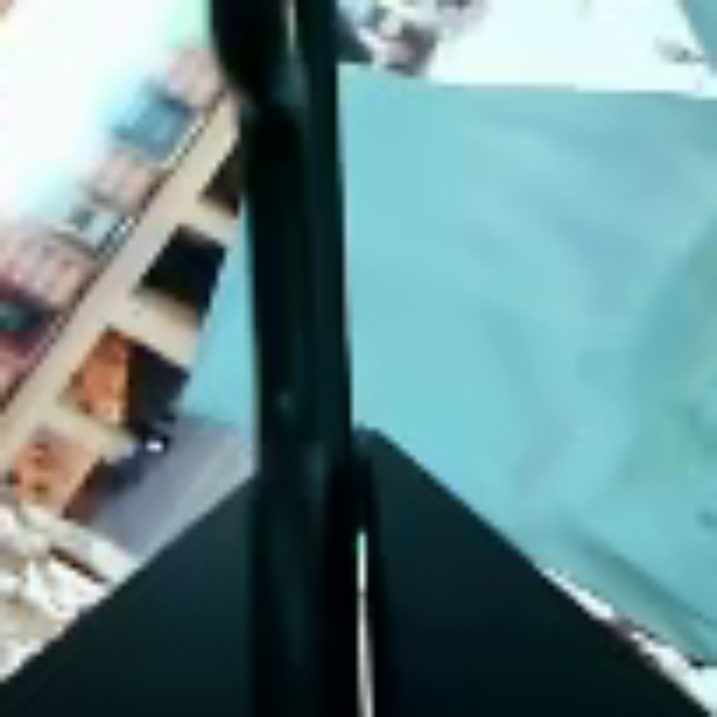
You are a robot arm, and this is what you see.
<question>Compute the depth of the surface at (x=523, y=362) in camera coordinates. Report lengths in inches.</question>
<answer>19.1 inches or so.</answer>
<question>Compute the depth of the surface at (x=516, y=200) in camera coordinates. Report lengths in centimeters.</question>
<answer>Roughly 49.0 centimeters from the viewpoint.</answer>
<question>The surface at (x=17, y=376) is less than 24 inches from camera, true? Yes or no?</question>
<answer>yes</answer>
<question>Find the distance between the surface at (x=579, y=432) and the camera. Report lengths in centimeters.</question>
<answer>About 48.2 centimeters from the camera.</answer>
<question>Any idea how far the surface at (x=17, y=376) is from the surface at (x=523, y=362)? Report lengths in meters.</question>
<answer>My estimate is 0.146 meters.</answer>
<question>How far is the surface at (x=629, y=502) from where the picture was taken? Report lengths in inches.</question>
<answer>18.8 inches or so.</answer>
